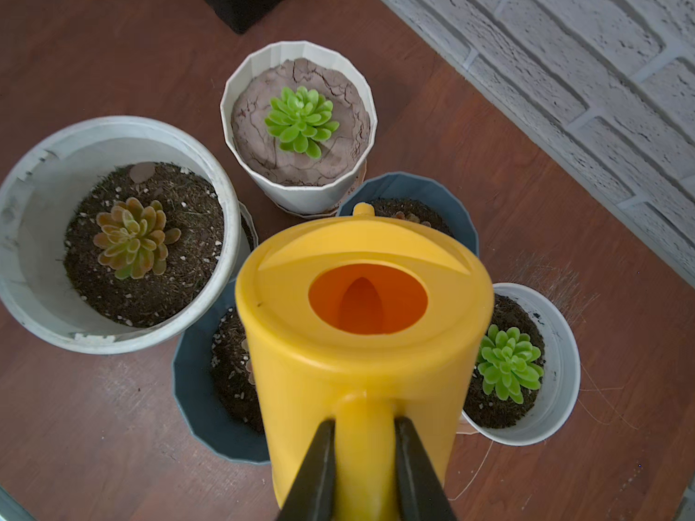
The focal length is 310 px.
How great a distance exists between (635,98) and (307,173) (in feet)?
1.321

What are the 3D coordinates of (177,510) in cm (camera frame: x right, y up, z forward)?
(-17.9, -24.8, 34.2)

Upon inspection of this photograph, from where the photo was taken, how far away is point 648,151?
1.261 feet

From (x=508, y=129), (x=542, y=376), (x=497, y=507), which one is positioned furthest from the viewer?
(x=508, y=129)

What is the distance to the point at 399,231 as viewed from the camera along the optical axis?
12.1 centimetres

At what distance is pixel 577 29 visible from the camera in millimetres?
355

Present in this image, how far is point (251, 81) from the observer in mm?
315

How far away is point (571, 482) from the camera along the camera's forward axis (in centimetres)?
37.6

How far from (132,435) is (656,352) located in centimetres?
67.0

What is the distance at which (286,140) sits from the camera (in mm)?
285

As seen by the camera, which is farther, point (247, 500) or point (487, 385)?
point (247, 500)

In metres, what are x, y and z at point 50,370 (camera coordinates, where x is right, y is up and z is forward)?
(-0.318, -0.110, 0.355)

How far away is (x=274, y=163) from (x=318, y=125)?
0.174 feet

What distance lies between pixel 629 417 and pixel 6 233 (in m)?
0.675

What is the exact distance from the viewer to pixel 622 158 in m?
0.409

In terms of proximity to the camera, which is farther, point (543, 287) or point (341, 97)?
point (543, 287)

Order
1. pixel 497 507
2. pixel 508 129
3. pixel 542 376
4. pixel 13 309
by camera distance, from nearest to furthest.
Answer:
pixel 13 309 < pixel 542 376 < pixel 497 507 < pixel 508 129

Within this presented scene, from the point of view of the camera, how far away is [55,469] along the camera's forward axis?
0.340 metres

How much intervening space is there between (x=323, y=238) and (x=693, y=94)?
1.509 ft

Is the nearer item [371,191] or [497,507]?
[371,191]

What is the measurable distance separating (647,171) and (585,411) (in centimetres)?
31.3

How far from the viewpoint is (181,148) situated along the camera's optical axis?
26.5 cm

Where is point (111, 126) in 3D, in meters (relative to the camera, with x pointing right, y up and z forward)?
(-0.188, 0.100, 0.262)
